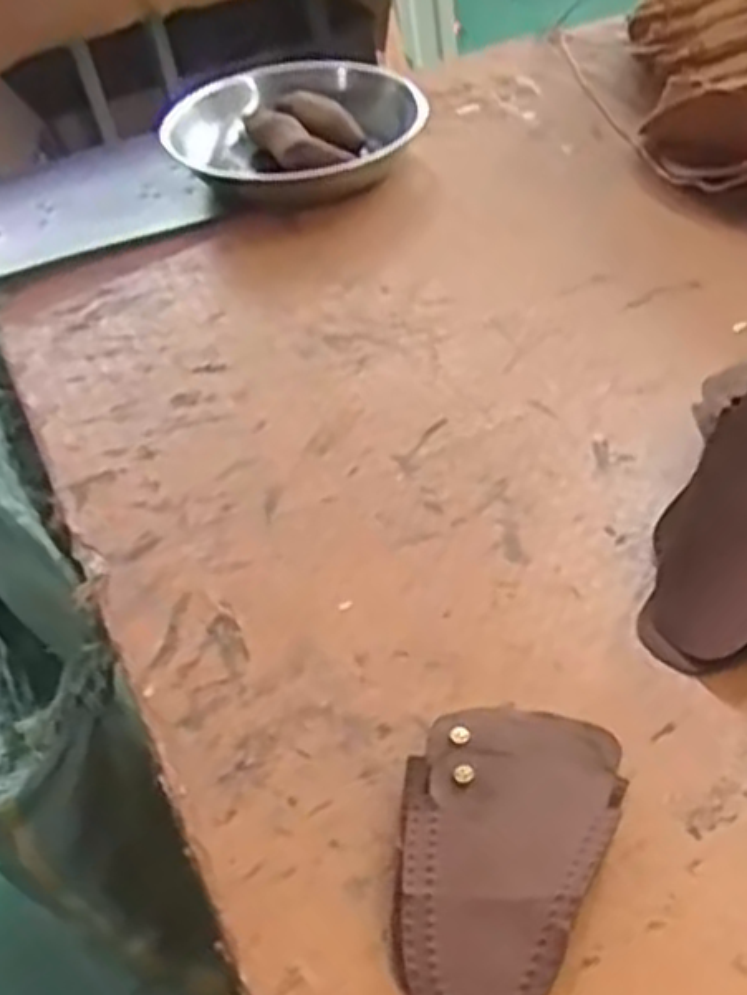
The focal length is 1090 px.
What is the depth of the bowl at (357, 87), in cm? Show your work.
Opposite edges: (159, 124), (425, 124)
Actual span ~ 21.8 cm
Span in pixels = 425 - 159 = 266 px
Distance = focal length * actual span / span in pixels = 1090 * 21.8 / 266 = 89.3 cm
